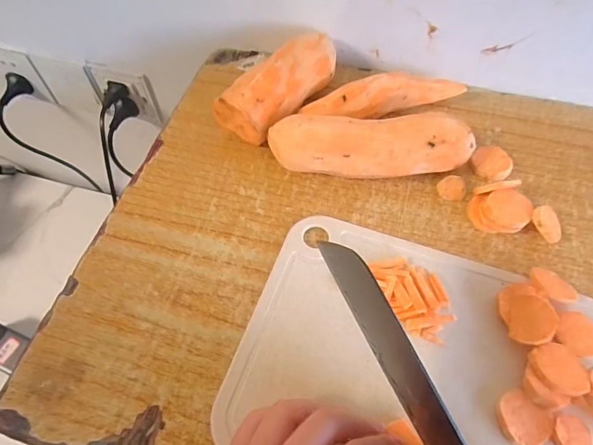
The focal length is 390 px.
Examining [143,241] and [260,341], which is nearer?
[260,341]

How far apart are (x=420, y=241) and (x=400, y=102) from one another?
0.418ft

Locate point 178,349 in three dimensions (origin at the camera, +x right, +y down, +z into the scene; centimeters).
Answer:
(-7.8, 8.4, 25.6)

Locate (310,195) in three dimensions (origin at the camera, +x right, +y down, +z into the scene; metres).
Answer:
(0.011, -0.022, 0.319)

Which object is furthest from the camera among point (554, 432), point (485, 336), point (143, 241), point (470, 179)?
point (470, 179)

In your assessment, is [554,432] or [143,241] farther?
[143,241]

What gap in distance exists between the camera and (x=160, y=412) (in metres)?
0.237

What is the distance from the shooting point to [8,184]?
672mm

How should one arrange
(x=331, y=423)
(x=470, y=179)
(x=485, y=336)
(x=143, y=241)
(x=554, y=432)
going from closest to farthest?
(x=331, y=423)
(x=554, y=432)
(x=485, y=336)
(x=143, y=241)
(x=470, y=179)

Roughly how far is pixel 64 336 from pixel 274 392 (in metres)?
0.143

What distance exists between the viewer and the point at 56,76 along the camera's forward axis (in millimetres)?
477

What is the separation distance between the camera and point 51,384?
0.791 ft

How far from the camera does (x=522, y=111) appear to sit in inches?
13.99

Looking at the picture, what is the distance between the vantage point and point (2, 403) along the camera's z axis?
0.232 metres

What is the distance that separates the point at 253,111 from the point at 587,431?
30.0 cm

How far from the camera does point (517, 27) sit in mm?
315

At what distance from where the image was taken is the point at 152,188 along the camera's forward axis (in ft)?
1.040

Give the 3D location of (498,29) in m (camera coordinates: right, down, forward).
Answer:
(0.167, -0.159, 0.320)

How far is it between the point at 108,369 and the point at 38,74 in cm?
40.0

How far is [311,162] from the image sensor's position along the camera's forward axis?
30.3 centimetres

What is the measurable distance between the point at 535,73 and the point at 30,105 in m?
0.567

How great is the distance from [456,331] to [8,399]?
0.934 ft

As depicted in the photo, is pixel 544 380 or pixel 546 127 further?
pixel 546 127
